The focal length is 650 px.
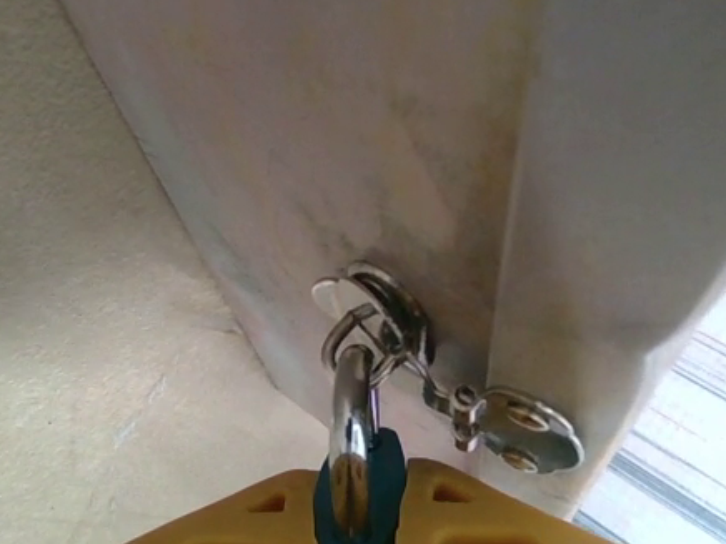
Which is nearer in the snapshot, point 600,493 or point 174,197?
point 174,197

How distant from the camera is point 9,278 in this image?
10.0 centimetres

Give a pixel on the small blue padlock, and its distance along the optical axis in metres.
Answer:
(352, 448), 0.080 metres

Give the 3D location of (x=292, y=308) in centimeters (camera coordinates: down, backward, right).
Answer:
(0.7, -12.5, -1.4)

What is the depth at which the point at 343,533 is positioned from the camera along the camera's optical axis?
75 millimetres

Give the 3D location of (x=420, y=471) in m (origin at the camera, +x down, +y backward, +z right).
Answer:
(0.027, -0.089, 0.008)

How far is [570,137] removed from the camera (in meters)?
0.053

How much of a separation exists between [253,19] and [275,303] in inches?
2.83

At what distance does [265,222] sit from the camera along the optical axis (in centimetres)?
10.3

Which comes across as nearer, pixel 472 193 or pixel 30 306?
pixel 472 193

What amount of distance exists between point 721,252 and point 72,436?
0.124 meters

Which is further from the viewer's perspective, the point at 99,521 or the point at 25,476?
the point at 99,521

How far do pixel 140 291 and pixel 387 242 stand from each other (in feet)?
0.212

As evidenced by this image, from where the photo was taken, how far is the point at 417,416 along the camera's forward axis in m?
0.112

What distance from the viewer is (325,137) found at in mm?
74

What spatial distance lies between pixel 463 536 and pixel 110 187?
0.253 ft

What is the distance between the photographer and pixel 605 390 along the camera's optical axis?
74 millimetres

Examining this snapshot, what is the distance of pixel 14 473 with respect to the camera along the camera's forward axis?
0.123 metres
